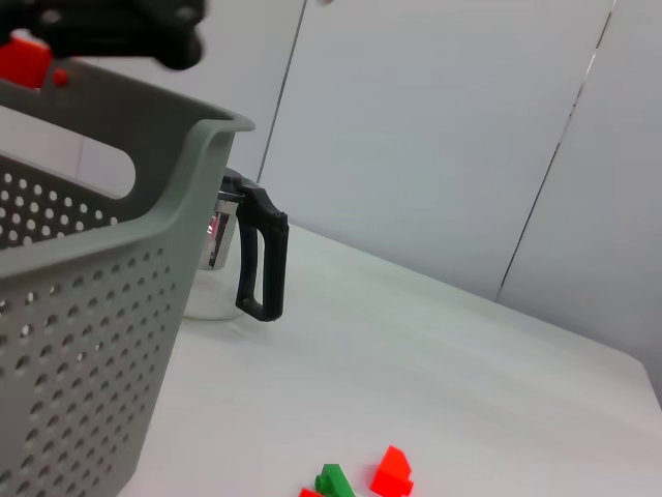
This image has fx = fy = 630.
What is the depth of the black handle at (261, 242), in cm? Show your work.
Physical size ~ 10.7 cm
Endpoints: (261, 320), (262, 188)
Size in pixels = sqrt((262 - 261)**2 + (320 - 188)**2) = 132 px
Distance = focal length * physical size / size in pixels = 630 * 10.7 / 132 = 51.1 cm
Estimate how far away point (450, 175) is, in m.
0.862
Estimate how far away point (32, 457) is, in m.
0.214
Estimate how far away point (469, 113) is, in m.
0.839
